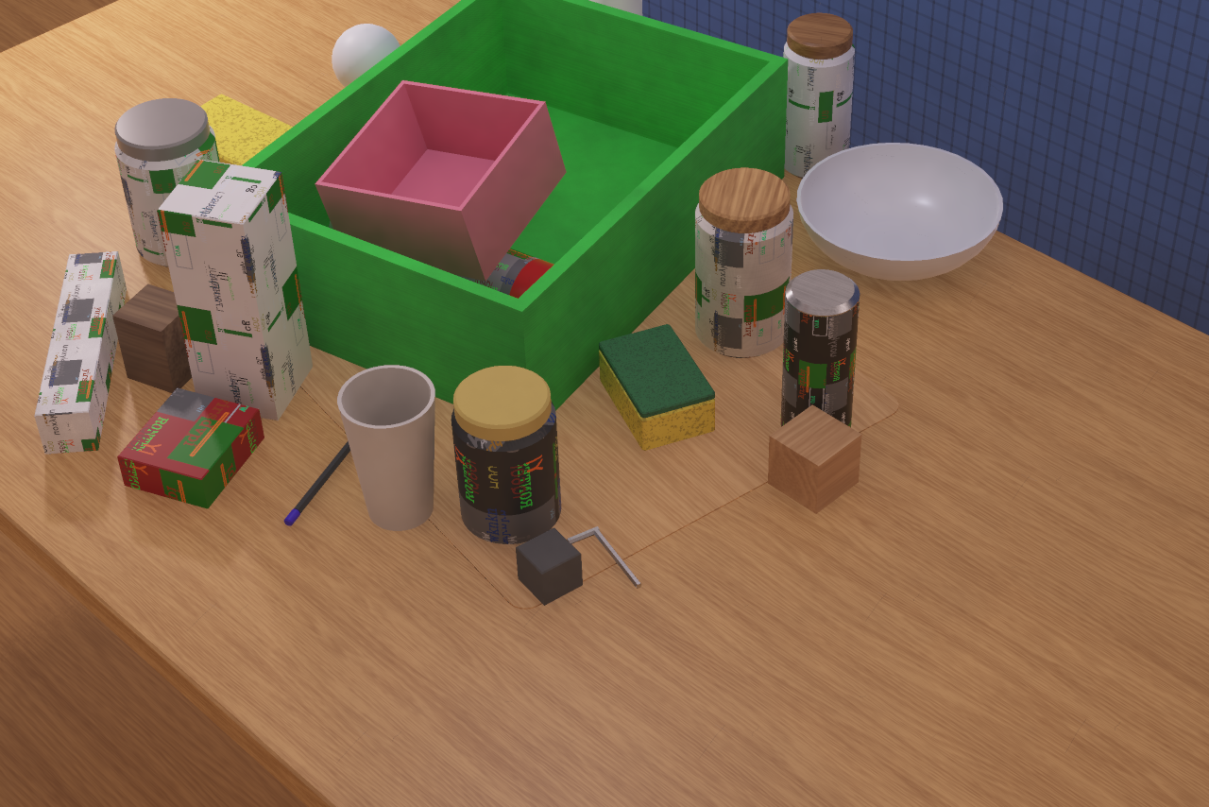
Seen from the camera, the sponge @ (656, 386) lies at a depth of 1.52 meters.
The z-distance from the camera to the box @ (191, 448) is 1.49 meters.
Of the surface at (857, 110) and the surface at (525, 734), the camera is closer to the surface at (525, 734).
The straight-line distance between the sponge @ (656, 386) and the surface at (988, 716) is 0.36 meters.
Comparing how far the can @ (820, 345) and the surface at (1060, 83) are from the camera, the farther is the surface at (1060, 83).
